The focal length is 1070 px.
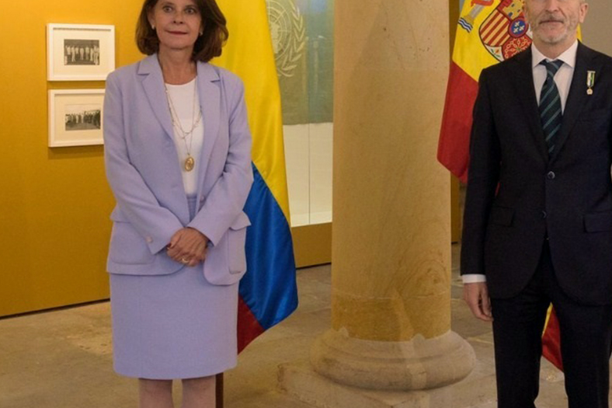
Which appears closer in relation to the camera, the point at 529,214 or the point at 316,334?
the point at 529,214

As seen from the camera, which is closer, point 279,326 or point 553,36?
point 553,36

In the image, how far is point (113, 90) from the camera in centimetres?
324

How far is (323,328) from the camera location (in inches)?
256

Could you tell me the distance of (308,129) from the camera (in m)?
8.46

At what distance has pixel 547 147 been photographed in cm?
298

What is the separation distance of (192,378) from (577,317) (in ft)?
3.84

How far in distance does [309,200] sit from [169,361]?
210 inches

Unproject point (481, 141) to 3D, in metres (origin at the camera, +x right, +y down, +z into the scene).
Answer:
(0.51, -0.18, 3.10)

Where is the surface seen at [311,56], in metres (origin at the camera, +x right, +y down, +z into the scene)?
(0.05, -1.16, 8.47)

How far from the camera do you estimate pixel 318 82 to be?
854 cm

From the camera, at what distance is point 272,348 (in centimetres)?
601

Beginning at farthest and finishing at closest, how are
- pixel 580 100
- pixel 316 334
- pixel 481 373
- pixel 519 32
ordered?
pixel 316 334 > pixel 481 373 > pixel 519 32 > pixel 580 100

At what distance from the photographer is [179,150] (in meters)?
3.22

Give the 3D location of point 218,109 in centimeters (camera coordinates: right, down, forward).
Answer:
(-26, -28, 327)

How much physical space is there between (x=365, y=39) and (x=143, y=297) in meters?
1.80

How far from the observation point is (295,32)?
8.33 metres

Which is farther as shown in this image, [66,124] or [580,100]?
[66,124]

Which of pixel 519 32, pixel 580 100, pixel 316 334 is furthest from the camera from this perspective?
pixel 316 334

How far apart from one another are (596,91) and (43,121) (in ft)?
15.4

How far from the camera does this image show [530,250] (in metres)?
2.97

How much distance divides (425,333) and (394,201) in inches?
24.1

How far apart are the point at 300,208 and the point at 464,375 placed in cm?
388
